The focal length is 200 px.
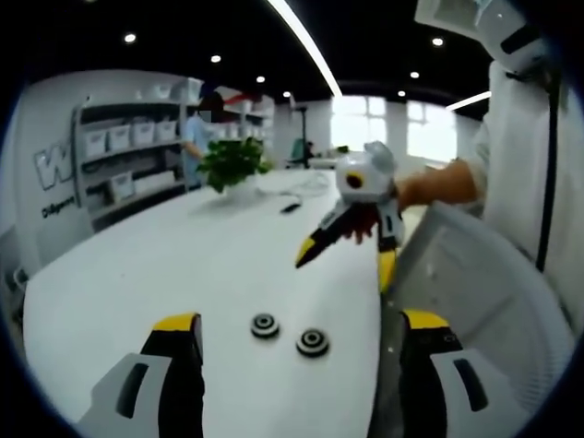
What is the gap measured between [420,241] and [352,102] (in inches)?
211.87

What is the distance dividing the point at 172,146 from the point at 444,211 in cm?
301.5

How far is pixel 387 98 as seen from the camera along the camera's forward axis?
158.33 inches

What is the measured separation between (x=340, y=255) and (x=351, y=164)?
0.861 feet

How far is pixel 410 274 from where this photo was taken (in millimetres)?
292

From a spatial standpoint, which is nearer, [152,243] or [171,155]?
[152,243]

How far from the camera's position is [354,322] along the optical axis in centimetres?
26.1

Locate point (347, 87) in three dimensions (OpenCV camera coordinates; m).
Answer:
(1.465, -3.569, 4.266)

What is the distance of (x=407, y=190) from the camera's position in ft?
0.974

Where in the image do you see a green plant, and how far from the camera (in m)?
(232, 162), 0.789 m

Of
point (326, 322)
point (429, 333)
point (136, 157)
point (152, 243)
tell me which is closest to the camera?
point (429, 333)

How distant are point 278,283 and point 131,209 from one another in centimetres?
265.4

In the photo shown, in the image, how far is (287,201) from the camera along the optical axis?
877 millimetres

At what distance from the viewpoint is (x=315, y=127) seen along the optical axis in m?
4.967

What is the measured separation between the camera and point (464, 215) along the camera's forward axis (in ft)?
0.667

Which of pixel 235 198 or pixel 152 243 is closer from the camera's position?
pixel 152 243

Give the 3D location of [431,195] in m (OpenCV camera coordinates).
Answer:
(0.251, -0.043, 0.288)

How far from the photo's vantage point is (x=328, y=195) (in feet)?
3.211

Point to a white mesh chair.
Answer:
(466,274)
